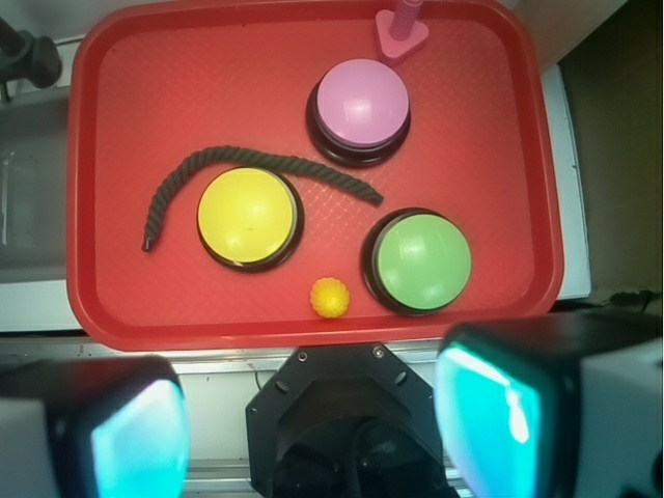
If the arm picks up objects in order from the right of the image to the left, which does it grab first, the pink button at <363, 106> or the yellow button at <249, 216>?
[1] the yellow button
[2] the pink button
[2] the pink button

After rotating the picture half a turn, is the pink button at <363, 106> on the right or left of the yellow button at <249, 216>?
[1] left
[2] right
[1] left

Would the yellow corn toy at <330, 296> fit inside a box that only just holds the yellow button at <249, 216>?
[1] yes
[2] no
[1] yes

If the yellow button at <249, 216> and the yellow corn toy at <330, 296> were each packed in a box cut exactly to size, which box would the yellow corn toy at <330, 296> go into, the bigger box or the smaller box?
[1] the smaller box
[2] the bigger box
[1] the smaller box

